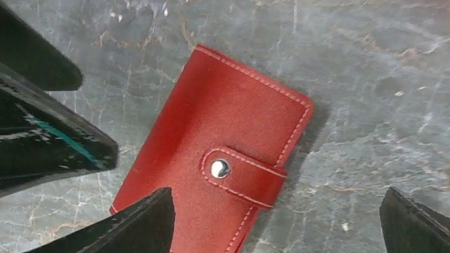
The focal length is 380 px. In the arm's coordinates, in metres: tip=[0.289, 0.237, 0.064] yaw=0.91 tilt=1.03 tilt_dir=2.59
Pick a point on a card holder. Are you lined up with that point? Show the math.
Card holder: at (232, 120)
Spot straight below the gripper: (296, 197)
Gap right in the picture ≈ -0.029 m
Gap up in the picture ≈ 0.038 m
Picture right, in the arm's axes = (cos(yaw), sin(yaw)) = (cos(0.91), sin(0.91)) = (0.614, 0.790)
Picture up, in the arm's axes = (-sin(yaw), cos(yaw)) = (-0.790, 0.614)
Move = gap right · picture right + gap up · picture up = -0.029 · (0.614, 0.790) + 0.038 · (-0.790, 0.614) = (-0.048, 0.000) m
New position = tip + move = (0.289, 0.237) + (-0.048, 0.000) = (0.241, 0.237) m
Length of the move = √((-0.048)² + 0.000²) = 0.048 m
Lined up (within 0.02 m)? 0.048 ≥ 0.02, so no
